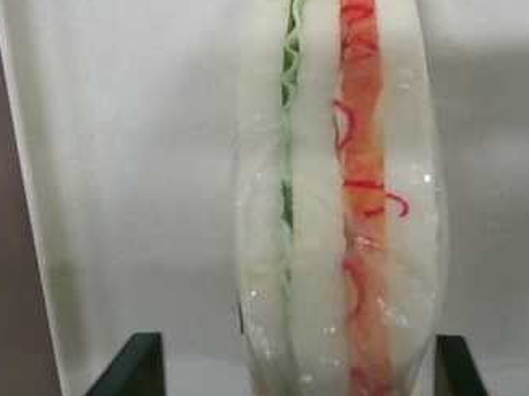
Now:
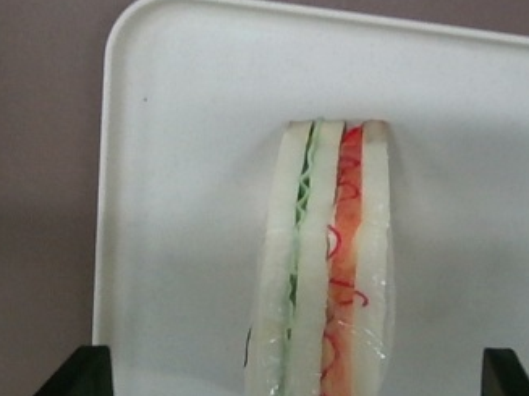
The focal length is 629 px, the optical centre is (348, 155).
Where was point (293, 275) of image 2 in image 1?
[286, 182]
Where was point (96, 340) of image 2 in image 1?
[52, 317]
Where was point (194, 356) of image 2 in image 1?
[191, 323]
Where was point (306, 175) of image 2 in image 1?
[293, 36]
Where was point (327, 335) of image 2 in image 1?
[347, 266]
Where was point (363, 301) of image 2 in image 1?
[400, 208]
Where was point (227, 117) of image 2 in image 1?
out of view
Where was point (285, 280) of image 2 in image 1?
[274, 192]
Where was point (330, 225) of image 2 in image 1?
[336, 100]
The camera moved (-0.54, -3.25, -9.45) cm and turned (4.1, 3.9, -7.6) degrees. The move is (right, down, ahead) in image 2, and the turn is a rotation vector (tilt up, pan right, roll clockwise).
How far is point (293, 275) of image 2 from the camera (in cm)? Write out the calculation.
Match in image 1: (286, 182)
Lens distortion: small
Without the rotation = (286, 182) rotated by (-4.1, -3.9, 7.6) degrees = (236, 216)
Disparity in y = 216 - 275 = -59 px
Pixels from centre = 216 - 155 = 61 px
Depth = (focal length * move down - pixels from centre * move ahead) / disparity = (629 * (-3.25) - 61 * (-9.45)) / (-59) = (-2044.25 - (-576.45)) / (-59) = -1467.8 / (-59) = 24.9 cm
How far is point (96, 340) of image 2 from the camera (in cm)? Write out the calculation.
Match in image 1: (52, 317)
Lens distortion: small
Without the rotation = (52, 317) rotated by (-4.1, -3.9, 7.6) degrees = (-32, 327)
Disparity in x = -32 - 96 = -128 px
Pixels from centre = -32 - 348 = -380 px
Depth = (focal length * move right - pixels from centre * move ahead) / disparity = (629 * (-0.54) - (-380) * (-9.45)) / (-128) = (-339.66 - 3591) / (-128) = -3930.66 / (-128) = 30.7 cm
